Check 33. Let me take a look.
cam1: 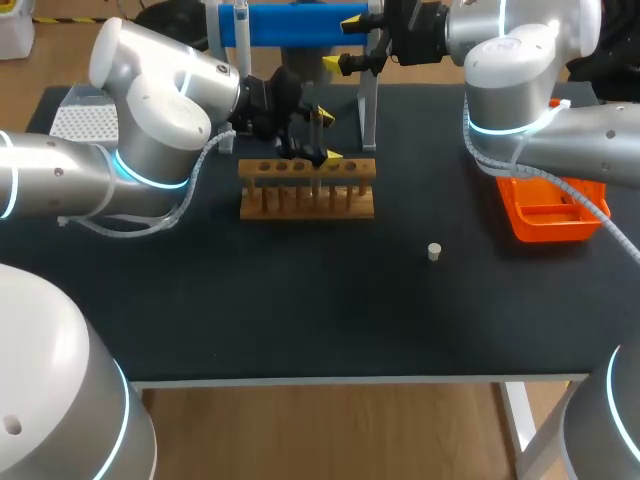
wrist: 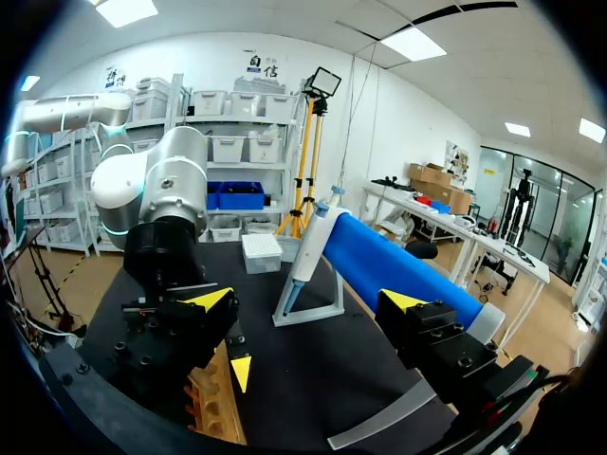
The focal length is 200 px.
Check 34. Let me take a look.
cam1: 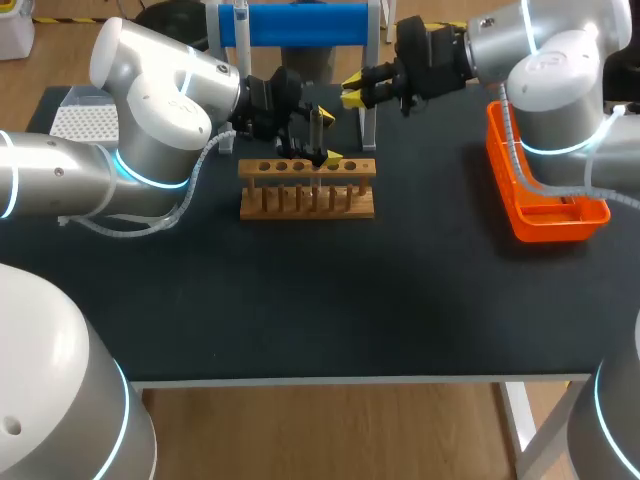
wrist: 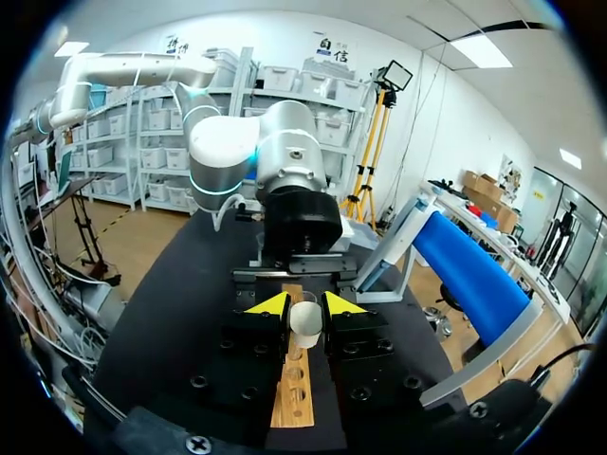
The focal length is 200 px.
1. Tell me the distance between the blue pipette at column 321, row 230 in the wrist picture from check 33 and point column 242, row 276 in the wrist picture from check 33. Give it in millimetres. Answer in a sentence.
The actual distance between the blue pipette at column 321, row 230 in the wrist picture from check 33 and point column 242, row 276 in the wrist picture from check 33 is close to 361 mm.
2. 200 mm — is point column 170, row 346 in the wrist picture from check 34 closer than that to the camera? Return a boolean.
False
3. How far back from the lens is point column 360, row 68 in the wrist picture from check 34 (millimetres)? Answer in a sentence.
From where the picture was taken, point column 360, row 68 in the wrist picture from check 34 is about 1783 mm away.
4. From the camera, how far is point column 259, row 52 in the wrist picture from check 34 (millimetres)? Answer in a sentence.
Point column 259, row 52 in the wrist picture from check 34 sits 1620 mm from the camera.
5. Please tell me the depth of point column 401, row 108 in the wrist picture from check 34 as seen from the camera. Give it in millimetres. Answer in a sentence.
The image puts point column 401, row 108 in the wrist picture from check 34 at a depth of 2027 mm.
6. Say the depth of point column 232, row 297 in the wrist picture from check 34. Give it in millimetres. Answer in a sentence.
Looking through the camera, point column 232, row 297 in the wrist picture from check 34 is about 384 mm away.
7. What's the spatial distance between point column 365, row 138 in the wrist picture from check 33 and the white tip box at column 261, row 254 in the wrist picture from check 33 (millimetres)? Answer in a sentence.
The distance separating point column 365, row 138 in the wrist picture from check 33 and the white tip box at column 261, row 254 in the wrist picture from check 33 is roughly 2555 mm.
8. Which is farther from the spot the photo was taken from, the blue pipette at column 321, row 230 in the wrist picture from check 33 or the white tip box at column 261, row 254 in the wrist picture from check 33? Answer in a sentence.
From the camera's viewpoint, the farther of the blue pipette at column 321, row 230 in the wrist picture from check 33 and the white tip box at column 261, row 254 in the wrist picture from check 33 is the white tip box.
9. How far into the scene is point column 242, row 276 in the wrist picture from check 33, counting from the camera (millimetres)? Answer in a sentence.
The distance between the camera and point column 242, row 276 in the wrist picture from check 33 comes out to 530 mm.
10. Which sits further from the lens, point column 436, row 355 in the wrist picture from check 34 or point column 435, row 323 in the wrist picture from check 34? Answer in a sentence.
Of point column 435, row 323 in the wrist picture from check 34 and point column 436, row 355 in the wrist picture from check 34, the camera is farther from point column 435, row 323 in the wrist picture from check 34.
